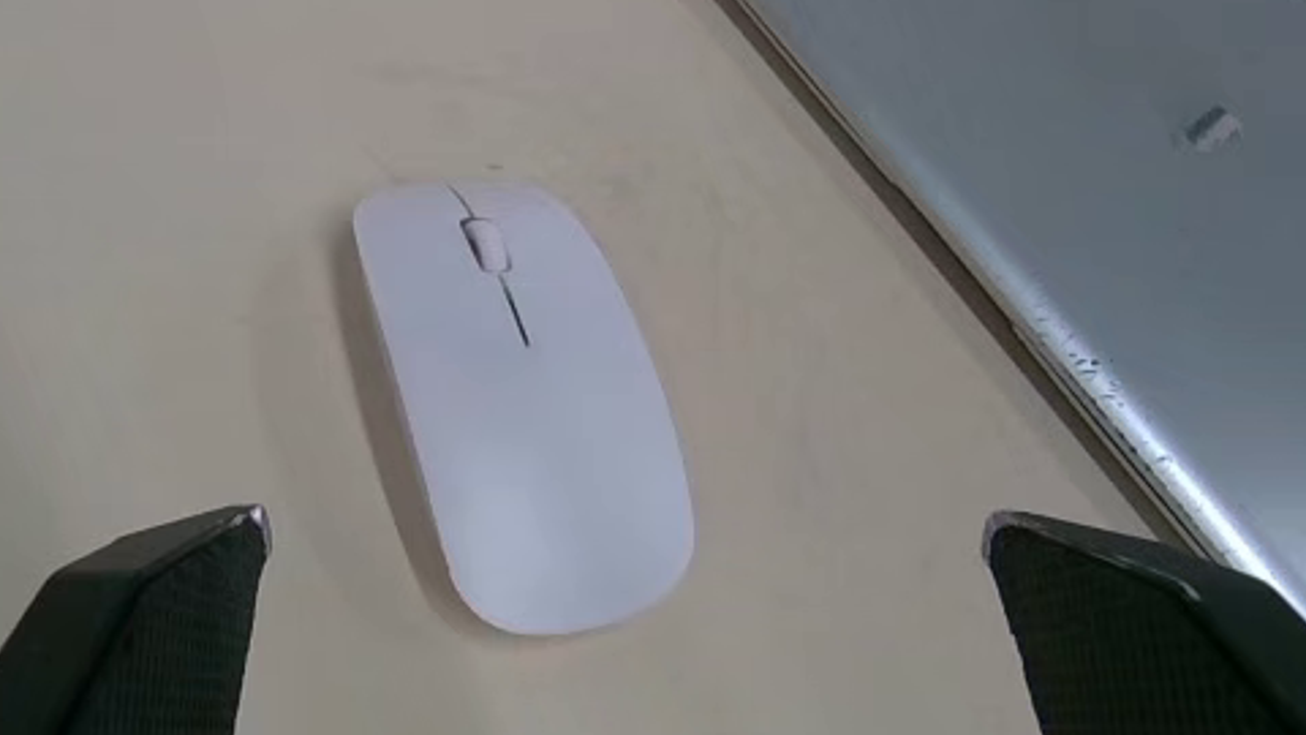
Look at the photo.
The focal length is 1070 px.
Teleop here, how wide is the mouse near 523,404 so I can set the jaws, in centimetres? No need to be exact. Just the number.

6

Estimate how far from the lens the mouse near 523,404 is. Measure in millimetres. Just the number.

220

